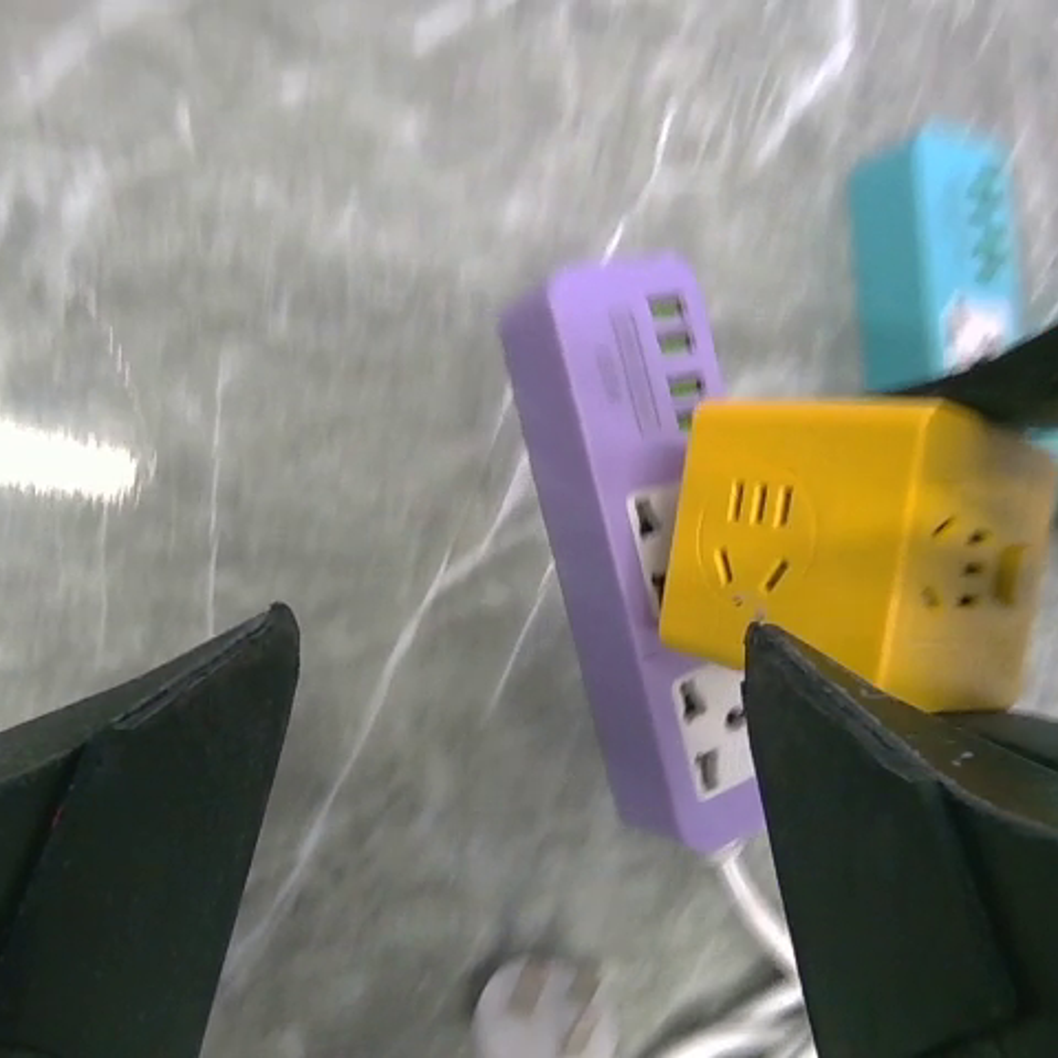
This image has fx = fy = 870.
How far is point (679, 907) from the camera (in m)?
0.257
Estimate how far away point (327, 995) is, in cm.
20.6
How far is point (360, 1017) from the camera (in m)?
0.210
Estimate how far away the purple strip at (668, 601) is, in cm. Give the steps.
True size ≈ 15.9 cm
Edges: (589, 264), (727, 852)
Size in pixels = √((727 − 589)² + (852 − 264)²) = 604 px
Distance from the camera = focal length × true size / size in pixels = 870 × 15.9 / 604 = 22.9 cm
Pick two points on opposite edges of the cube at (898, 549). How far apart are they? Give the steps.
True size ≈ 7.8 cm
Edges: (676, 510), (1041, 574)
Size in pixels = √((1041 − 676)² + (574 − 510)²) = 371 px
